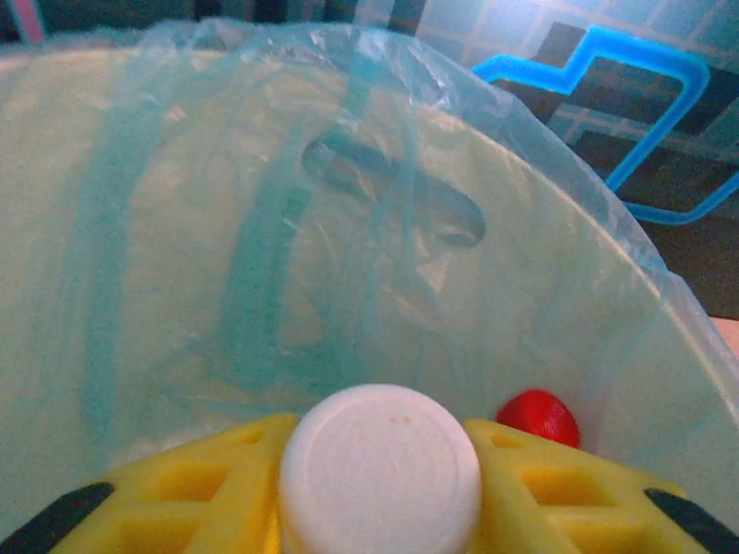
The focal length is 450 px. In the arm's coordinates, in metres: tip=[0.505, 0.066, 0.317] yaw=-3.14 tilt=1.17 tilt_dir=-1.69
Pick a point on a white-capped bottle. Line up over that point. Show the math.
White-capped bottle: pixel (381, 466)
Spot straight below the gripper: (375, 441)
Gap right in the picture ≈ -0.005 m
Gap up in the picture ≈ -0.011 m
Picture right, in the arm's axes = (cos(yaw), sin(yaw)) = (cos(-3.14), sin(-3.14)) = (-1.000, -0.002)
Picture up, in the arm's axes = (-sin(yaw), cos(yaw)) = (0.002, -1.000)
Move = gap right × picture right + gap up × picture up = -0.005 × (-1.000, -0.002) + (-0.011) × (0.002, -1.000) = (0.005, 0.011) m
Target = tip + move = (0.505, 0.066) + (0.005, 0.011) = (0.510, 0.077) m
Length of the move = √(0.005² + 0.011²) = 0.012 m
Lined up before the move (within 0.02 m)? 0.012 < 0.02, so yes
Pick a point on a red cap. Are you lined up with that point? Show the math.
Red cap: pixel (538, 417)
Spot straight below the gripper: (375, 441)
Gap right in the picture ≈ 0.086 m
Gap up in the picture ≈ 0.039 m
Picture right, in the arm's axes = (cos(yaw), sin(yaw)) = (cos(-3.14), sin(-3.14)) = (-1.000, -0.002)
Picture up, in the arm's axes = (-sin(yaw), cos(yaw)) = (0.002, -1.000)
Move = gap right × picture right + gap up × picture up = 0.086 × (-1.000, -0.002) + 0.039 × (0.002, -1.000) = (-0.086, -0.039) m
Target = tip + move = (0.505, 0.066) + (-0.086, -0.039) = (0.419, 0.027) m
Length of the move = √((-0.086)² + (-0.039)²) = 0.094 m
Lined up (within 0.02 m)? 0.094 ≥ 0.02, so no
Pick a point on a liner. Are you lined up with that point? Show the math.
Liner: pixel (174, 231)
Spot straight below the gripper: (375, 441)
Gap right in the picture ≈ -0.074 m
Gap up in the picture ≈ 0.109 m
Picture right, in the arm's axes = (cos(yaw), sin(yaw)) = (cos(-3.14), sin(-3.14)) = (-1.000, -0.002)
Picture up, in the arm's axes = (-sin(yaw), cos(yaw)) = (0.002, -1.000)
Move = gap right × picture right + gap up × picture up = -0.074 × (-1.000, -0.002) + 0.109 × (0.002, -1.000) = (0.074, -0.109) m
Target = tip + move = (0.505, 0.066) + (0.074, -0.109) = (0.579, -0.043) m
Length of the move = √(0.074² + (-0.109)²) = 0.132 m
Lined up (within 0.02 m)? 0.132 ≥ 0.02, so no
